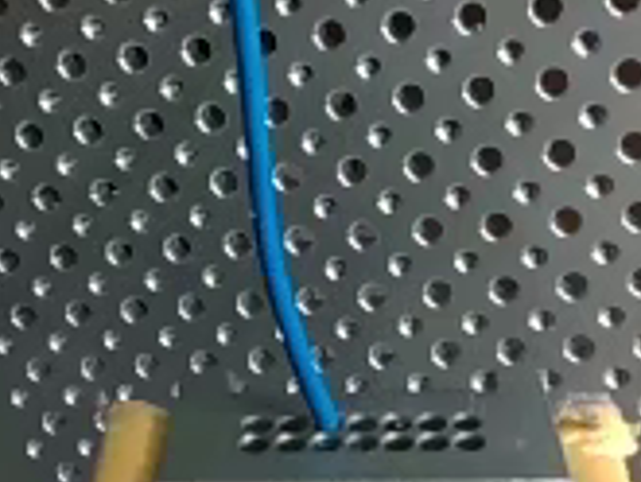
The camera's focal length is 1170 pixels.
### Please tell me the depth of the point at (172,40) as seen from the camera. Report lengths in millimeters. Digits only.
338

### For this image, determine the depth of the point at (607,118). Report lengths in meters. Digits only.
0.314

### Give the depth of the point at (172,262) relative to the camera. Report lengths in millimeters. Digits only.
364

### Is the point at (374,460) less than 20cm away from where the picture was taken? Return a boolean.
true

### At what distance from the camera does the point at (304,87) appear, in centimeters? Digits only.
33.3

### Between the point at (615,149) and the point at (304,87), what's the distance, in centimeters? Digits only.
8.8

